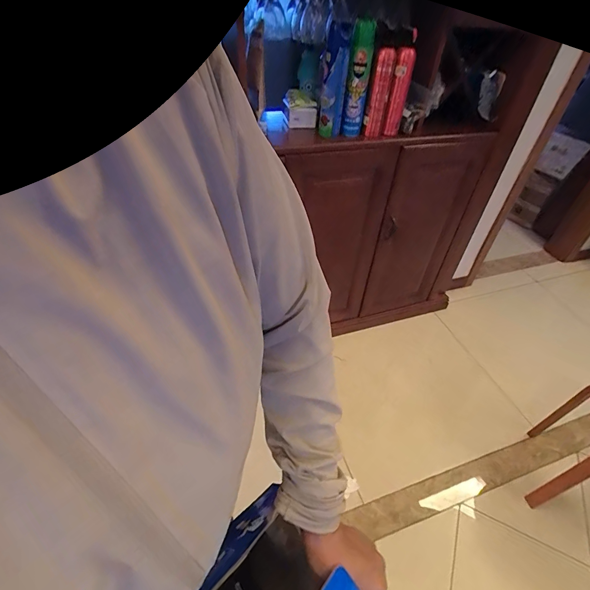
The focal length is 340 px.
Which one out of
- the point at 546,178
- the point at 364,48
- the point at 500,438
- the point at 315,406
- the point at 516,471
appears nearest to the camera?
the point at 315,406

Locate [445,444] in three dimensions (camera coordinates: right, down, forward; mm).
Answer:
(621, 619, 1403)

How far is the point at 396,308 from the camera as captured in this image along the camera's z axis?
185.0 centimetres

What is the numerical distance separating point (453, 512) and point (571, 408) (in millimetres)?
567

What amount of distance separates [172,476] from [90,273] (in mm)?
110

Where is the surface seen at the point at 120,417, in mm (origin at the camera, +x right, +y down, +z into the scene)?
(-81, 56, 157)

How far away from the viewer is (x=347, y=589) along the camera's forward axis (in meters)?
0.31

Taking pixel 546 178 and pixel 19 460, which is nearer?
pixel 19 460

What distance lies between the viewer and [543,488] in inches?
42.45

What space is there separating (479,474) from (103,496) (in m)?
1.47

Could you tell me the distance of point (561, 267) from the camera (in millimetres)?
2045

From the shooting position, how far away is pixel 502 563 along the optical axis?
110.1 centimetres

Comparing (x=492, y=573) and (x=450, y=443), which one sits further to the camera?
(x=450, y=443)

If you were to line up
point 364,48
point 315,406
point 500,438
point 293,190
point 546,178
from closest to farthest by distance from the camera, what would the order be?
point 293,190
point 315,406
point 364,48
point 500,438
point 546,178

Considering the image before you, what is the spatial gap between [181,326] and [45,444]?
7.3 cm

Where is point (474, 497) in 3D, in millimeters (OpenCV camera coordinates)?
(636, 720, 1205)

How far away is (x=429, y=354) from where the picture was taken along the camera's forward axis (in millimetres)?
1686

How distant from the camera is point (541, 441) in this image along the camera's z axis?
1.39 meters

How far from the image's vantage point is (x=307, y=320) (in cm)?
30.4

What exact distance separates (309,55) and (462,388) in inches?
58.25

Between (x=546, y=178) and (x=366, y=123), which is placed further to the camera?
(x=546, y=178)

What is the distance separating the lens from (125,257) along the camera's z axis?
0.513 feet

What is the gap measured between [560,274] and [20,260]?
8.400 feet
